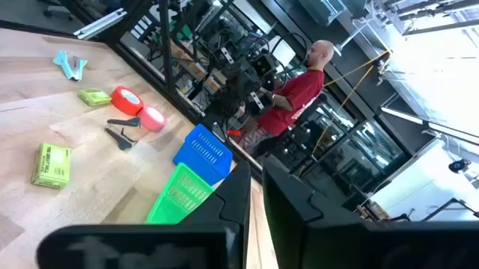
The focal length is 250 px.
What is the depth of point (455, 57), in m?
2.69
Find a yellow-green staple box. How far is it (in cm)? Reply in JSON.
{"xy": [52, 167], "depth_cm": 25.6}
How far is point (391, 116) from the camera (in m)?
3.75
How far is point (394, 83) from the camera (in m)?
3.73
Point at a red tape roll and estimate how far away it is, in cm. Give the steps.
Position in the image: (127, 101)
Opposite edges: (113, 91), (139, 110)
Span in the image = √((139 - 113)² + (110 - 91)²) = 32 px
Physical span ≈ 6.1 cm
Depth = focal length × physical span / span in the image = 250 × 6.1 / 32 = 47.7 cm
